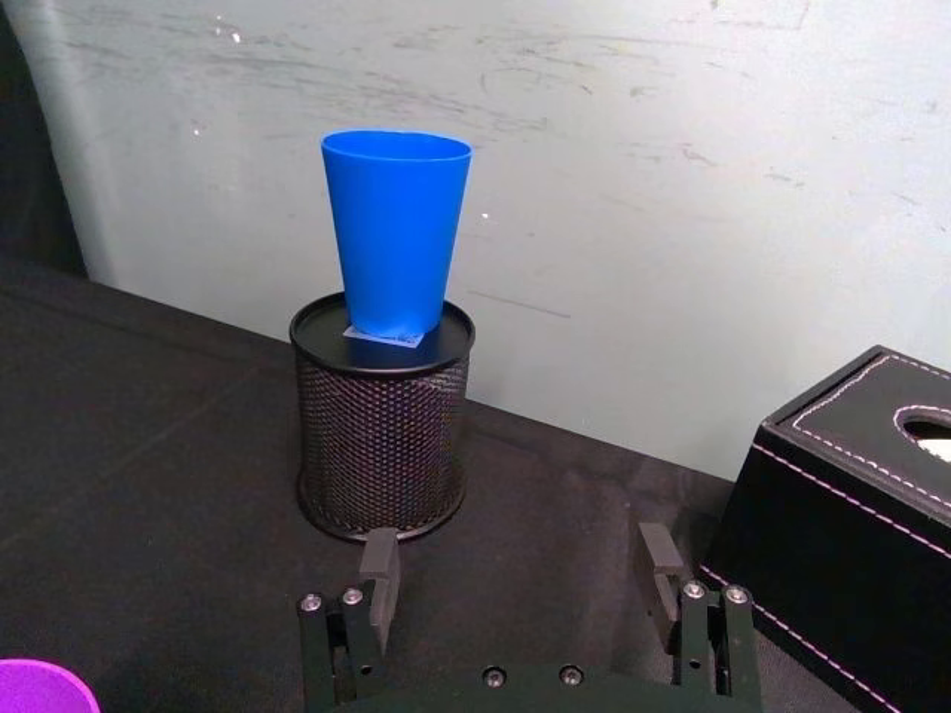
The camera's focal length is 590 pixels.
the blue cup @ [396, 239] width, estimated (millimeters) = 50
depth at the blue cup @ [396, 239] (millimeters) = 236
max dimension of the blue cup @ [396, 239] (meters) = 0.094
